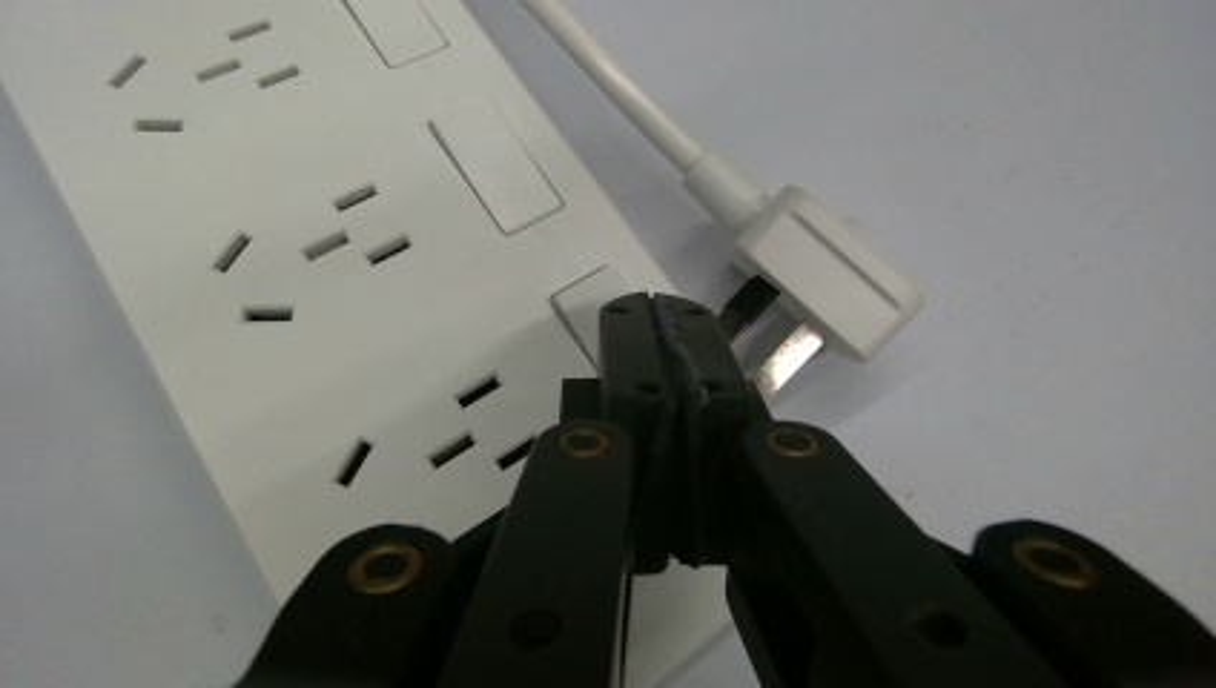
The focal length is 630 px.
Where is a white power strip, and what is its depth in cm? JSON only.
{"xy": [342, 210], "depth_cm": 11.5}
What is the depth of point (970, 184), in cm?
17.0
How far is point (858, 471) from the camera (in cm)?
6.9
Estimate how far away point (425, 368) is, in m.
0.108
